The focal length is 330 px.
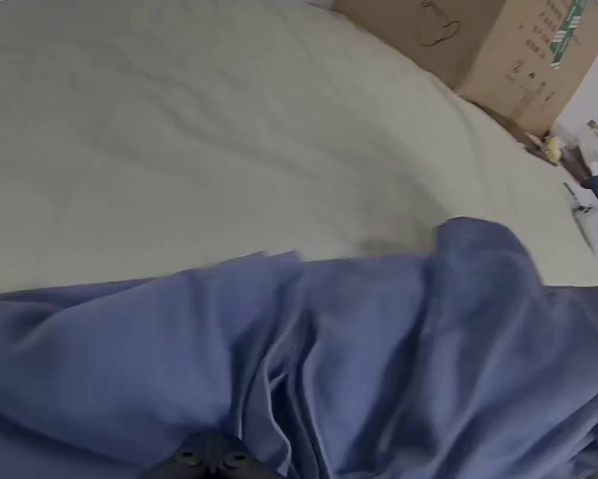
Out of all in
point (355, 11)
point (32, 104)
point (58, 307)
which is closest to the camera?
point (58, 307)

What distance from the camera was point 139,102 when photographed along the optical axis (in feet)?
0.79

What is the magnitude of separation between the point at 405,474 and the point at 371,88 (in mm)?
435

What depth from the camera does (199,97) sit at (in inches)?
10.54

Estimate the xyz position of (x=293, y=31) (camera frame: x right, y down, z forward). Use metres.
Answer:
(0.010, -0.371, 0.533)

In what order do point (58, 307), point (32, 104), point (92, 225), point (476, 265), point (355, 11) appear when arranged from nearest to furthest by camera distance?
point (58, 307) < point (92, 225) < point (476, 265) < point (32, 104) < point (355, 11)

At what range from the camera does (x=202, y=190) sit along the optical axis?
19.3 centimetres

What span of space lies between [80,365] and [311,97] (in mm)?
323

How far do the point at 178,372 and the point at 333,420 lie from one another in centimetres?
6.8

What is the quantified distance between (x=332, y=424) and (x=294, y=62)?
16.18 inches

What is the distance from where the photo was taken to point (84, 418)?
0.09 meters

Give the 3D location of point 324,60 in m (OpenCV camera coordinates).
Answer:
(0.048, -0.258, 0.449)

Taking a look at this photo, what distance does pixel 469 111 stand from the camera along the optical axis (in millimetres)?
588

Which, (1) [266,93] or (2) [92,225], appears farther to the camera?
(1) [266,93]

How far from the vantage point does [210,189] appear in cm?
19.6

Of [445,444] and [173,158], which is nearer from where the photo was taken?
[445,444]

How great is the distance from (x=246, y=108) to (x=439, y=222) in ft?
0.61

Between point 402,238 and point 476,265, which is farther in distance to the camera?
point 402,238

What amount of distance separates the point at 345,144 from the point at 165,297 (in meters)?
0.22

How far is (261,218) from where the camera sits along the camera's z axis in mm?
194

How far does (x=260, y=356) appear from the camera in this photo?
0.412 ft

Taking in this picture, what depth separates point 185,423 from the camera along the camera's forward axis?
0.334 ft

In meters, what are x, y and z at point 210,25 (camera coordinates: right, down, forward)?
(-0.113, -0.333, 0.439)
